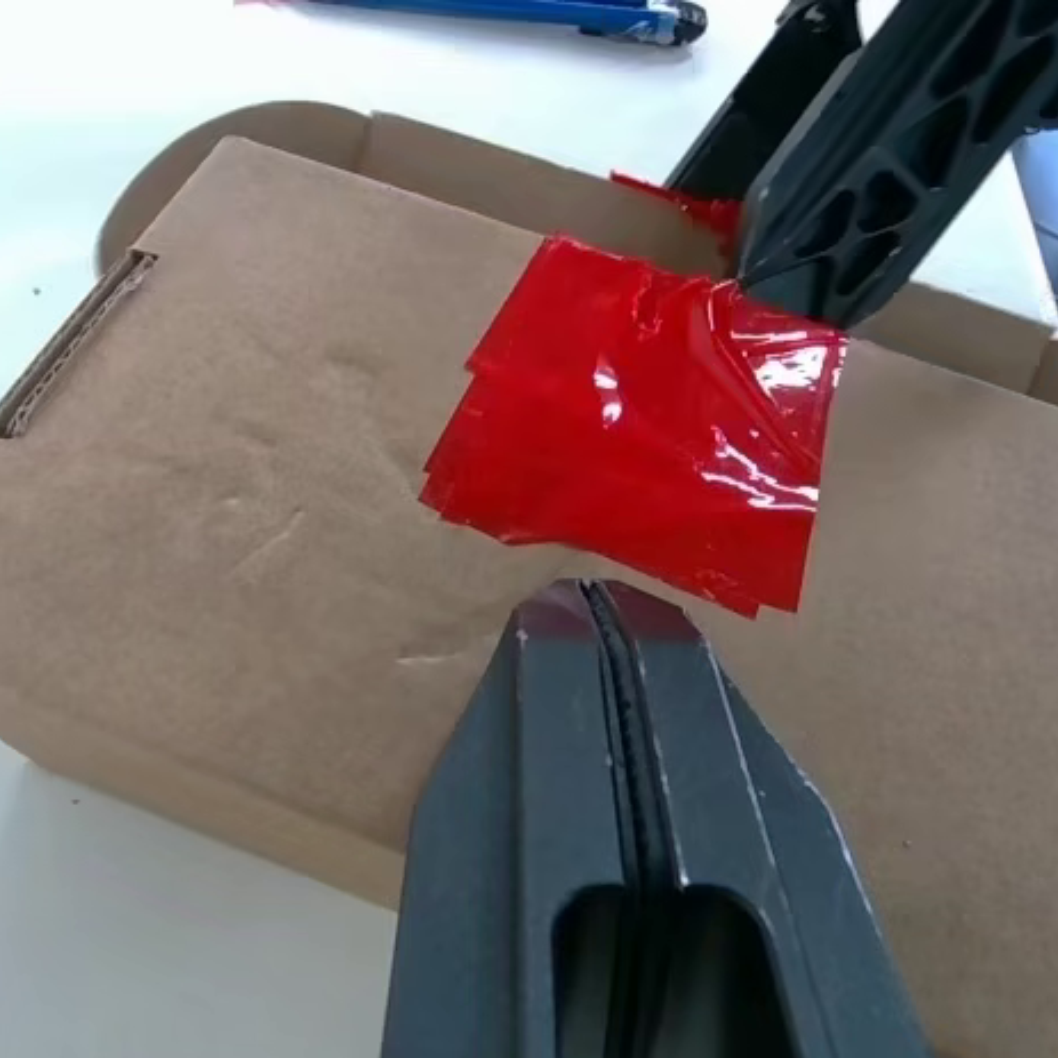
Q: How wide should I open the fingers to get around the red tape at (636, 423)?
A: 0.048 metres.
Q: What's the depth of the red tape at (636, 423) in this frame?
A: 0.118 metres.
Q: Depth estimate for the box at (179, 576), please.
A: 0.103 metres.
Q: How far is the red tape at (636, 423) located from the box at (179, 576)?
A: 0.059 metres.
